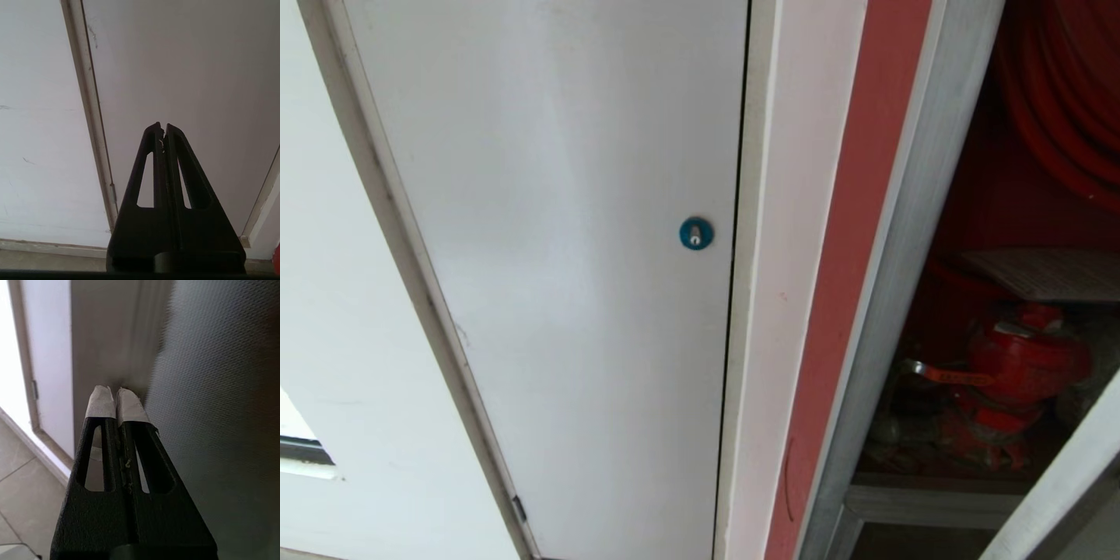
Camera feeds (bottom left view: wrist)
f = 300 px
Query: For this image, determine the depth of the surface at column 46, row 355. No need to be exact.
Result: 38in
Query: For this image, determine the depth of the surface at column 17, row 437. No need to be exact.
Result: 60in
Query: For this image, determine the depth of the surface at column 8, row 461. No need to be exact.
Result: 56in
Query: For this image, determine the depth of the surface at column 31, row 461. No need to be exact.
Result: 57in
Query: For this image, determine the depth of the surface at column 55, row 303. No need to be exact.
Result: 30in
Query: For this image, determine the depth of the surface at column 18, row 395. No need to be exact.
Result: 49in
